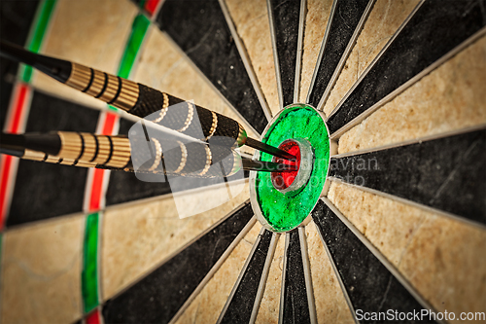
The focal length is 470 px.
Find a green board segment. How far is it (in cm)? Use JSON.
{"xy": [311, 193], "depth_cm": 11.0}
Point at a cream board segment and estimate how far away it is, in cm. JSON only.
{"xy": [150, 237], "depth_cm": 14.5}
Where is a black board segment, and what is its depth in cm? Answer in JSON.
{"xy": [175, 277], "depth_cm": 13.6}
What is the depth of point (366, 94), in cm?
10.2
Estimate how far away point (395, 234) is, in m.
0.092
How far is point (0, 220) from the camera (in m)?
0.142
